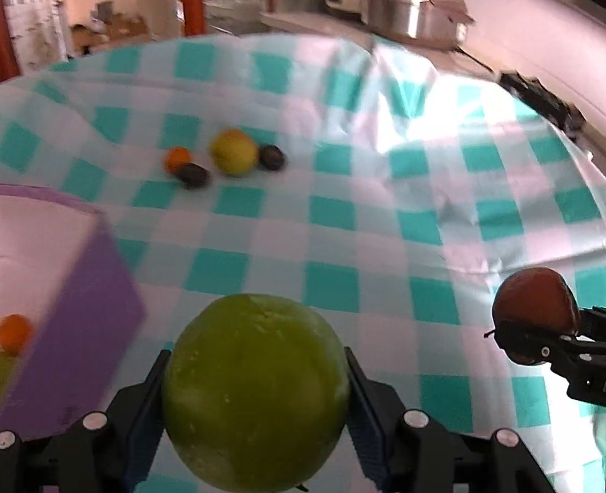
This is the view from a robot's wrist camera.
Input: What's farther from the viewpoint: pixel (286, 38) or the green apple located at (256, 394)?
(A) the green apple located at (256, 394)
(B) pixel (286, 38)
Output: B
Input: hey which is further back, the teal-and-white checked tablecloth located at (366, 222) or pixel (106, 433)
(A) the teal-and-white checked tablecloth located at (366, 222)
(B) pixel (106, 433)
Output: A
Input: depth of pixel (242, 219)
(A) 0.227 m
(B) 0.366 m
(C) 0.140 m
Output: B
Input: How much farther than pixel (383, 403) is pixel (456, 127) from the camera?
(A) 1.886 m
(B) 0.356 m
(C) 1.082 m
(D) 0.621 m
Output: B
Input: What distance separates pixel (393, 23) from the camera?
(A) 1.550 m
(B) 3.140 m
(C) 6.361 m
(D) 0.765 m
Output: D
